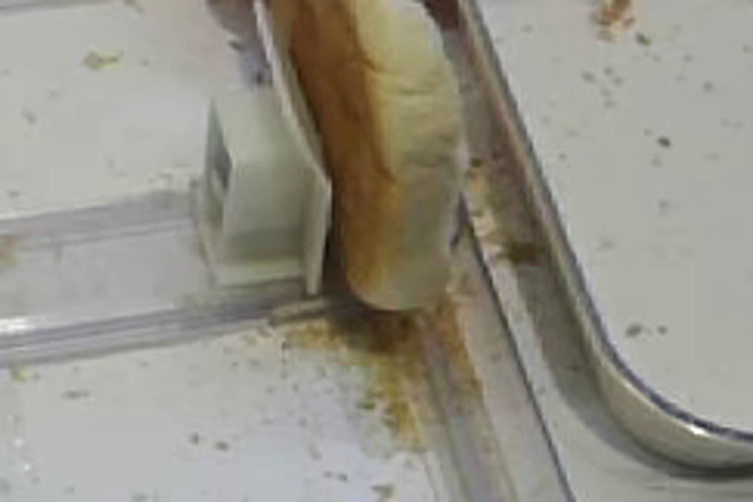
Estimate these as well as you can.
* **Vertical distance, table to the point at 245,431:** 0.0 centimetres
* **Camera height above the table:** 27.6 centimetres
